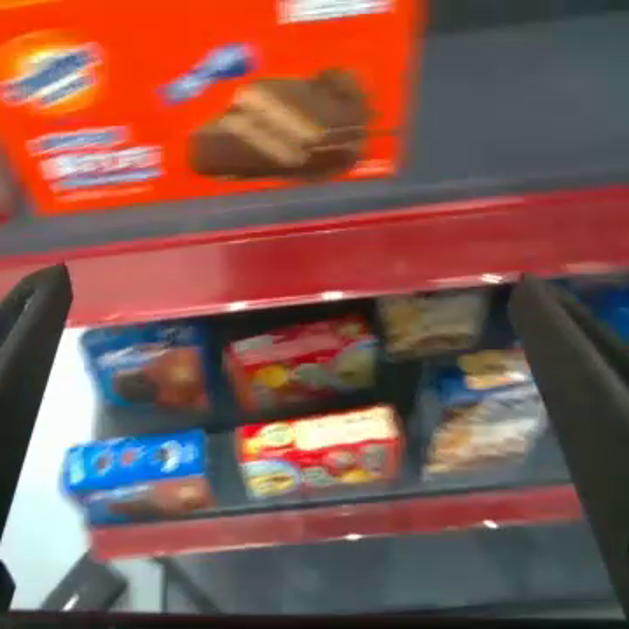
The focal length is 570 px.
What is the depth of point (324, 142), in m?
0.276
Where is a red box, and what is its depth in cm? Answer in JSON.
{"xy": [327, 451], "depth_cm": 56.9}
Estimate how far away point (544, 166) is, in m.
0.293
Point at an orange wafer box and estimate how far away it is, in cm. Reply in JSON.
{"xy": [168, 98], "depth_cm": 25.4}
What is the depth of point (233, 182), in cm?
29.3
